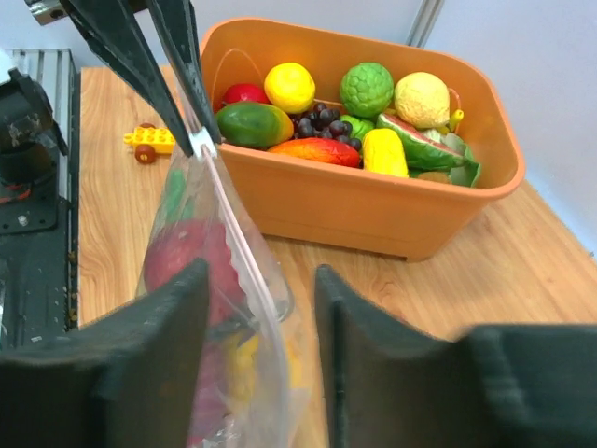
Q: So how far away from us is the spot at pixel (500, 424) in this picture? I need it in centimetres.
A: Depth: 3.3cm.
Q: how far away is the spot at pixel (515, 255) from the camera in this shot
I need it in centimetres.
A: That's 59.2cm.
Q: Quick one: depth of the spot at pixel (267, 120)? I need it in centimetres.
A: About 47.4cm.
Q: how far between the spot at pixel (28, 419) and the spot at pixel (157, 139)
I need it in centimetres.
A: I'd say 56.5cm.
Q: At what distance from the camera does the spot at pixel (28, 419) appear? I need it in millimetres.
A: Its depth is about 46mm.
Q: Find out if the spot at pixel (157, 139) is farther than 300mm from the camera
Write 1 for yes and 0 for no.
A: 1
